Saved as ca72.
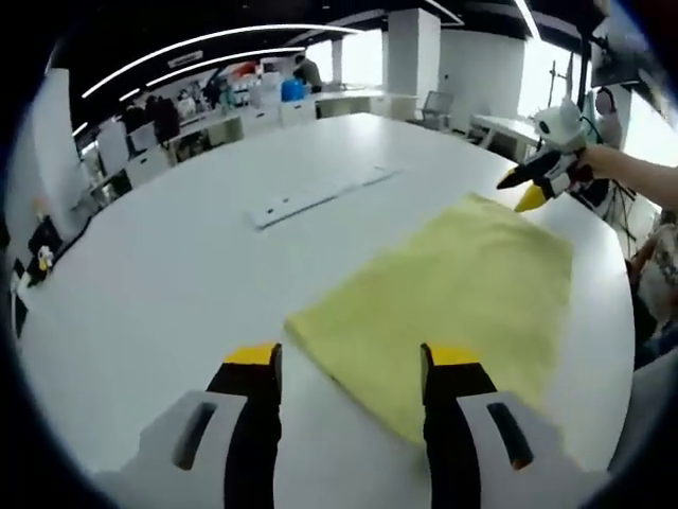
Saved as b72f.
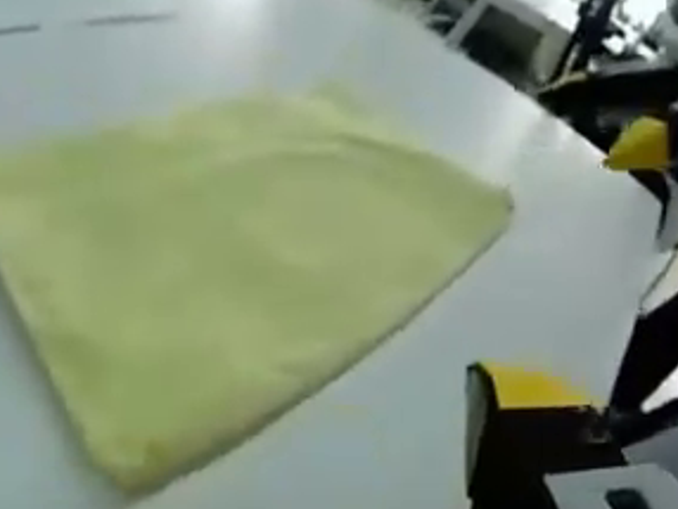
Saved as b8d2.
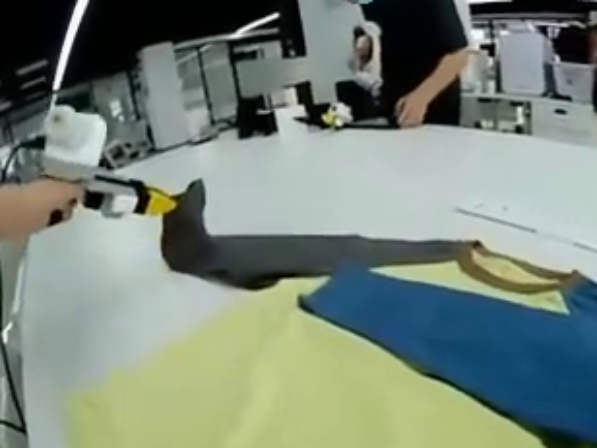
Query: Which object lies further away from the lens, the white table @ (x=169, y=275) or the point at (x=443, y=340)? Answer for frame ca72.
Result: white table @ (x=169, y=275)
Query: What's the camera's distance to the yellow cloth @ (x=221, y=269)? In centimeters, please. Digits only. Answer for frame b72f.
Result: 28
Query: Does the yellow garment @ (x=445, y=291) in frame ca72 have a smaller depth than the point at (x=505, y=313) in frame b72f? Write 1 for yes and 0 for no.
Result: 1
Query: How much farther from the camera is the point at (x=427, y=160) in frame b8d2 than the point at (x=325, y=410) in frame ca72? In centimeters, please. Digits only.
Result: 67
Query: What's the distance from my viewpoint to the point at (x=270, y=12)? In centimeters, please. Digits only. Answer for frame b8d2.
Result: 494
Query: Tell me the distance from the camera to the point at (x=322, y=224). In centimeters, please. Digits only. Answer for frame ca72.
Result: 30
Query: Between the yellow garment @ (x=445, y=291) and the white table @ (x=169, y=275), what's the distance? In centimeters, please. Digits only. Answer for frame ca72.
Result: 34
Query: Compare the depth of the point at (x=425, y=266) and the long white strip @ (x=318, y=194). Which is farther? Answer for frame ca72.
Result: long white strip @ (x=318, y=194)
